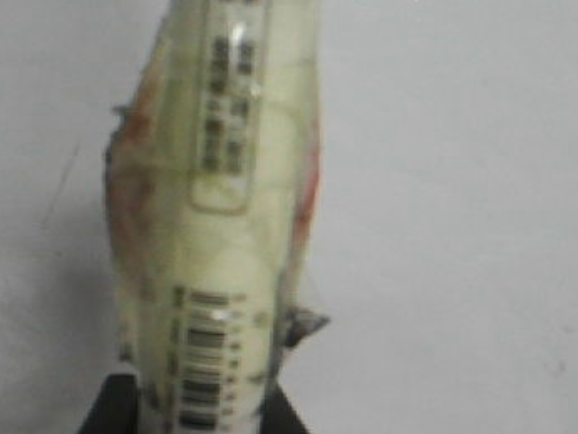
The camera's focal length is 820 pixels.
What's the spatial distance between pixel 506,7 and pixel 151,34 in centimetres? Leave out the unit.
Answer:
6.6
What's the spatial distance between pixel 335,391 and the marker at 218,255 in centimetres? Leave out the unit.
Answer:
10.0
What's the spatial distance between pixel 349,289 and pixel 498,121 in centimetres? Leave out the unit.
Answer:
4.3
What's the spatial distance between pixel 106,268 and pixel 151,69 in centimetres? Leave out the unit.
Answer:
8.0
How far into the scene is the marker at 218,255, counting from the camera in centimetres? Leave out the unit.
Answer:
8.2
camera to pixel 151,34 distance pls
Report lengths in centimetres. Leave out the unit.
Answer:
14.3
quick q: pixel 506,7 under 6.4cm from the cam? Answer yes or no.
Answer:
No.
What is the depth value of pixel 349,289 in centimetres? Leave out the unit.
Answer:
16.8
